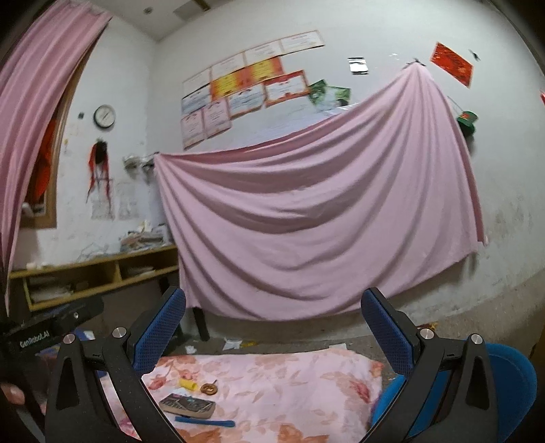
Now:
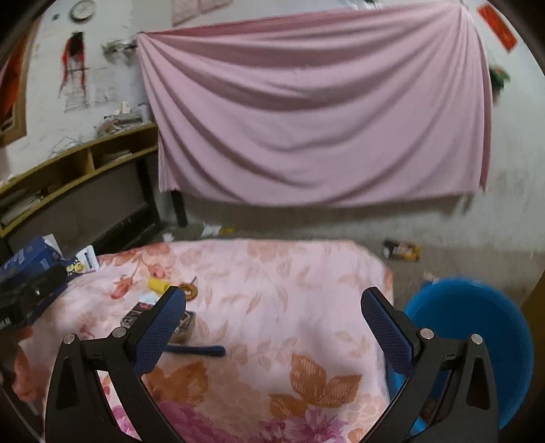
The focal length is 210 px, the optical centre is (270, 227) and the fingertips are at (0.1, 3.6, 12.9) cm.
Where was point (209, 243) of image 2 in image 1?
[226, 357]
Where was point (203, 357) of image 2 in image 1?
[219, 426]
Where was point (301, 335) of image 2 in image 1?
[289, 413]
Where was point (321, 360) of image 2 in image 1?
[300, 427]
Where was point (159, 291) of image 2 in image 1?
[187, 387]
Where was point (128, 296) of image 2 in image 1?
[162, 389]
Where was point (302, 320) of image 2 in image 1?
[291, 404]
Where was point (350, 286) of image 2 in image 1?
[329, 379]
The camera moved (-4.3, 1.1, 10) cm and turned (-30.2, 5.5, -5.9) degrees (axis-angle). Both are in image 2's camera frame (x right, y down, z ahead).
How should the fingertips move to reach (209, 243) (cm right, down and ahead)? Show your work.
Same point in image 1: (226, 357)
Lens distortion: too large to triangulate
Depth by eye ≈ 29.0 cm
Right of the camera ≈ -8.7 cm
Down from the camera ≈ 2.4 cm
Offset = (right, down, depth) - fingertips = (-8.7, 2.4, 29.0) - (0.1, 3.6, 12.9) = (-8.8, -1.2, 16.1) cm
Would the fingertips close on that exact spot? no
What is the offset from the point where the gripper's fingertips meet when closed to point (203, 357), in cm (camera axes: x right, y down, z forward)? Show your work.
Same point in image 1: (219, 426)
Lens distortion: too large to triangulate
Depth by eye ≈ 14.8 cm
Right of the camera ≈ -5.7 cm
Down from the camera ≈ 11.1 cm
Offset = (right, down, depth) - fingertips = (-5.7, 11.1, 14.8) - (0.1, 3.6, 12.9) = (-5.8, 7.5, 1.9) cm
Would the fingertips close on that exact spot? no
